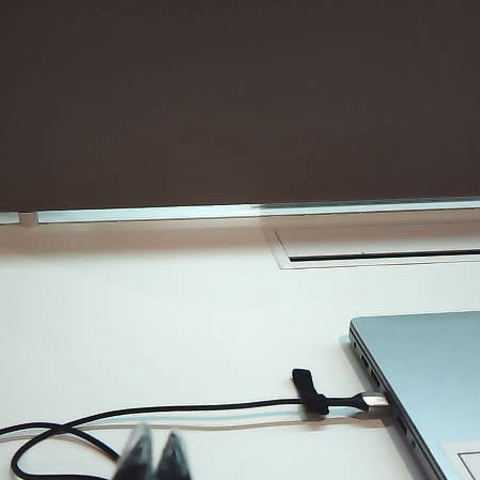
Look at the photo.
### Would the hand remain short of the silver Dell laptop following a 4 in forward move along its axis? Answer yes or no.
yes

### Left or right: which way must the jaws travel to line up with the silver Dell laptop?
right

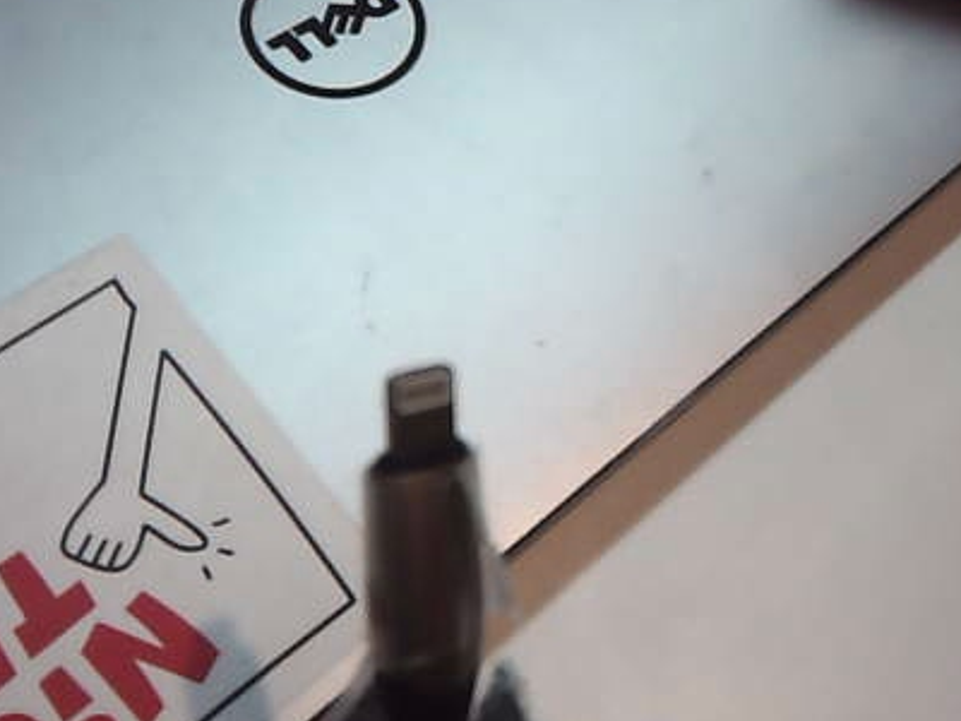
### Would the hand remain short of the sticker @ (x=56, y=573) following a 4 in forward move along its axis? Answer yes or no.
no

### Left or right: which way must the jaws travel to line up with the sticker @ (x=56, y=573)?
left

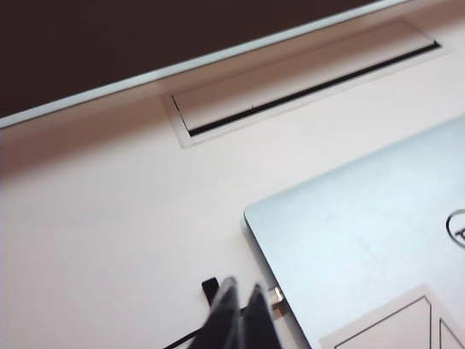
### Would the hand remain short of the silver Dell laptop following a 5 in forward move along its axis? Answer yes or no.
yes

### Left or right: which way must the jaws travel to line up with the silver Dell laptop?
right

